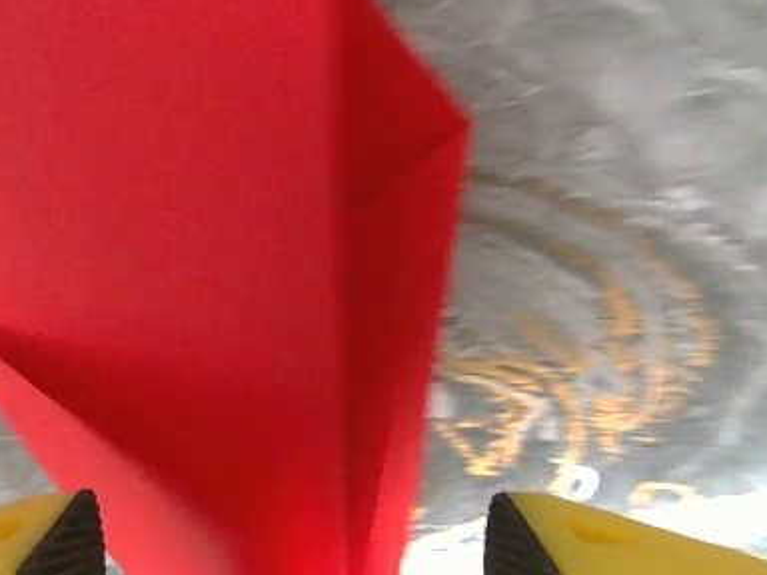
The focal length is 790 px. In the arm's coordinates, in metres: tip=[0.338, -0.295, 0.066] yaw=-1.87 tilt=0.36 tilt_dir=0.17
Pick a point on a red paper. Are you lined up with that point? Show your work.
Red paper: at (180, 158)
Going straight down, the gripper lands at: (333, 415)
Offset right in the picture ~ -0.026 m
Offset up in the picture ~ 0.043 m
Picture right, in the arm's axes = (cos(yaw), sin(yaw)) = (cos(-1.87), sin(-1.87)) = (-0.295, -0.956)
Picture up, in the arm's axes = (-sin(yaw), cos(yaw)) = (0.956, -0.295)
Move = offset right * picture right + offset up * picture up = -0.026 * (-0.295, -0.956) + 0.043 * (0.956, -0.295) = (0.049, 0.012) m
Goal = tip + move = (0.338, -0.295) + (0.049, 0.012) = (0.387, -0.283) m
Length of the move = sqrt(0.049**2 + 0.012**2) = 0.050 m
Lined up (within 0.02 m)? 0.050 >= 0.02, so no
